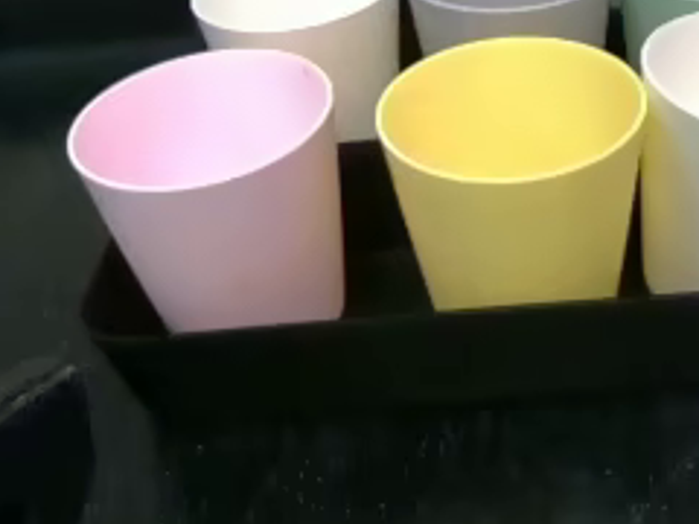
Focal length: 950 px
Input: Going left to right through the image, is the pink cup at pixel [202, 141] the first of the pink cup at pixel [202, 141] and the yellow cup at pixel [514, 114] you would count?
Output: yes
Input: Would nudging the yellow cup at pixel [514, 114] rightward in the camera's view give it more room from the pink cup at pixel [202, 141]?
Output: yes
